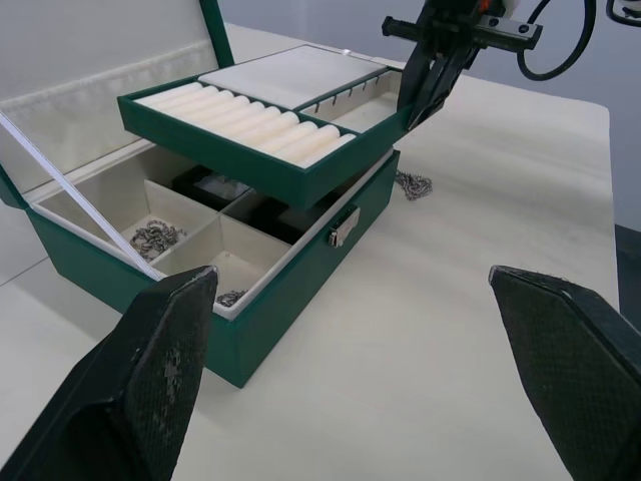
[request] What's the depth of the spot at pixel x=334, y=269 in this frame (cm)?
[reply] 29.0 centimeters
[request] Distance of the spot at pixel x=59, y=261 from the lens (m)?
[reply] 0.254 meters
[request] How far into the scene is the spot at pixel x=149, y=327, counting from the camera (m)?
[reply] 0.065 meters
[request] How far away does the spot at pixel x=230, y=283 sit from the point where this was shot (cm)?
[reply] 27.6 centimeters
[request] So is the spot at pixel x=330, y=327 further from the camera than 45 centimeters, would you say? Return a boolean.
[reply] false
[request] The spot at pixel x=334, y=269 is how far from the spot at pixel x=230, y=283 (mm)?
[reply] 75 millimeters
